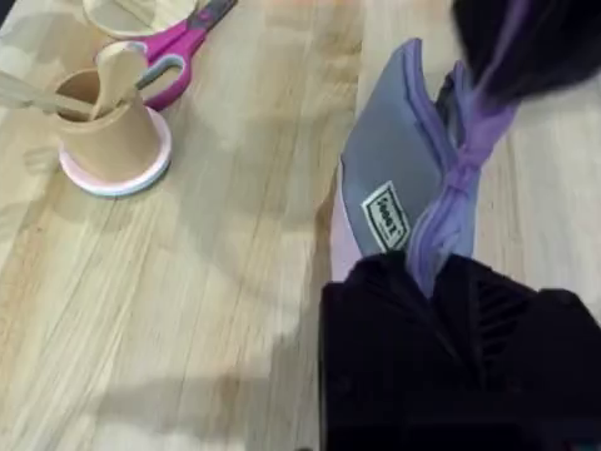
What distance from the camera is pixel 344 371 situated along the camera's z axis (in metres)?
0.125

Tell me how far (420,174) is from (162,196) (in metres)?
0.214

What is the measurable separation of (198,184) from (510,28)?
26.4 centimetres

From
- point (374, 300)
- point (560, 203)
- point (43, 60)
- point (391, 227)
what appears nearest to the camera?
point (374, 300)

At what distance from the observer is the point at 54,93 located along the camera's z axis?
286 millimetres

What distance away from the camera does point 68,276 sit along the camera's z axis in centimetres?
31.2

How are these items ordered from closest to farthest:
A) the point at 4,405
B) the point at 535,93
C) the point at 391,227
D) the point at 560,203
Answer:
the point at 535,93 < the point at 391,227 < the point at 4,405 < the point at 560,203

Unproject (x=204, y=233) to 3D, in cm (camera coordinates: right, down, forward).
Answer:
(-6.9, 0.6, 33.1)

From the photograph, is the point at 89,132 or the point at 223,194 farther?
the point at 223,194

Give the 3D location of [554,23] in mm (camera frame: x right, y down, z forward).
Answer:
(60, -48, 108)

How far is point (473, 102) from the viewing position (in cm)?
17.3

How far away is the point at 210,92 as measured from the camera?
38.7 centimetres

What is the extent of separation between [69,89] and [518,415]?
31.1cm

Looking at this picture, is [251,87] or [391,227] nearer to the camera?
[391,227]

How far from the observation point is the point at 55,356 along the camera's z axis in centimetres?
29.0

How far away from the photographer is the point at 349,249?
0.218 metres

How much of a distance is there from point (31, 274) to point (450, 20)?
422 millimetres

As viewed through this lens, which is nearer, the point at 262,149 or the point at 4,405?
the point at 4,405

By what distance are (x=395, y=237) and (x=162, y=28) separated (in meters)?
0.316

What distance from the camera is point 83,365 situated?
288mm

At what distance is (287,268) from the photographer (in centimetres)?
32.3

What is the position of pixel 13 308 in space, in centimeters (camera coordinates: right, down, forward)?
(-18.7, 5.4, 30.1)

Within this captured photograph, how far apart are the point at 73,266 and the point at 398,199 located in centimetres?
23.3
